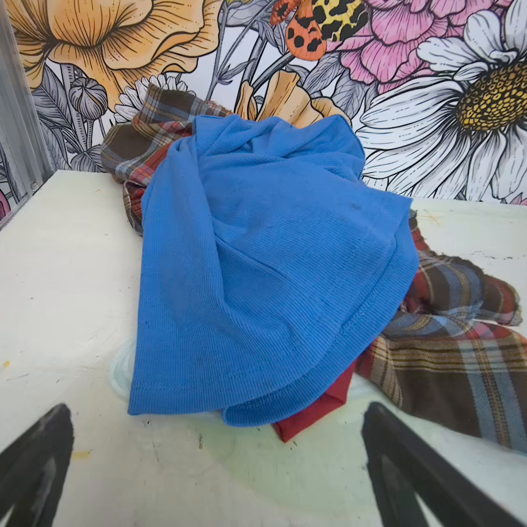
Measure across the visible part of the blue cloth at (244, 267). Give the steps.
True size: about 19.3 cm
Edge pixels: (142, 261), (412, 279)
Size in the image = sqrt((412 - 142)^2 + (279 - 261)^2) = 271 px
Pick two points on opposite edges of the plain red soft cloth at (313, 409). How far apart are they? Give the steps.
True size: about 6.0 cm
Edge pixels: (279, 436), (350, 382)
Size in the image = sqrt((350 - 279)^2 + (436 - 382)^2) = 89 px
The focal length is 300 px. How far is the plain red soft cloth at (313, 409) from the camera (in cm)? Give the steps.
Distance from the camera = focal length * true size / size in the image = 300 * 6.0 / 89 = 20.2 cm
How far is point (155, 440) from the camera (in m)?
0.181
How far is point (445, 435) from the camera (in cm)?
19.5
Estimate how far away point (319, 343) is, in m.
0.173
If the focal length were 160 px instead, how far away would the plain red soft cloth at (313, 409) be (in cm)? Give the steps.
Distance from the camera = focal length * true size / size in the image = 160 * 6.0 / 89 = 10.8 cm
